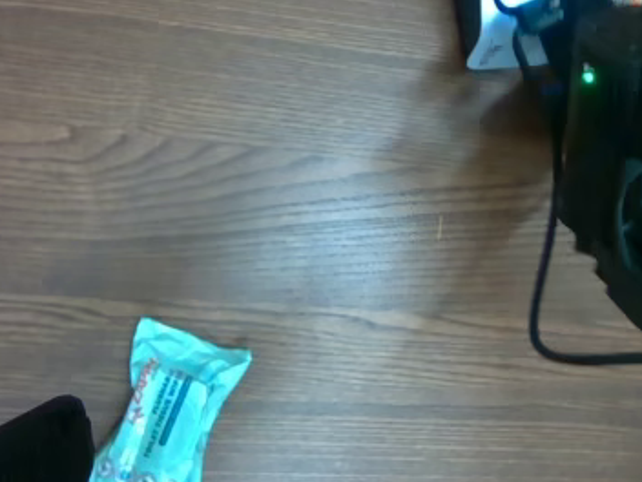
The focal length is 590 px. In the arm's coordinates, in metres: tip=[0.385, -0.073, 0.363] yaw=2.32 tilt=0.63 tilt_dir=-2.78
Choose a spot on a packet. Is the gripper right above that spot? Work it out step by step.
Packet: at (186, 373)
Where the gripper would land: (265, 324)
Offset right in the picture ≈ -0.053 m
Offset up in the picture ≈ -0.032 m
Picture right, in the arm's axes = (cos(yaw), sin(yaw)) = (cos(2.32), sin(2.32)) = (-0.681, 0.732)
Picture up, in the arm's axes = (-sin(yaw), cos(yaw)) = (-0.732, -0.681)
Move = offset right × picture right + offset up × picture up = -0.053 × (-0.681, 0.732) + (-0.032) × (-0.732, -0.681) = (0.060, -0.017) m
Goal = tip + move = (0.385, -0.073) + (0.060, -0.017) = (0.445, -0.090) m
Length of the move = √(0.060² + (-0.017)²) = 0.062 m
Lined up (within 0.02 m)? 0.062 ≥ 0.02, so no
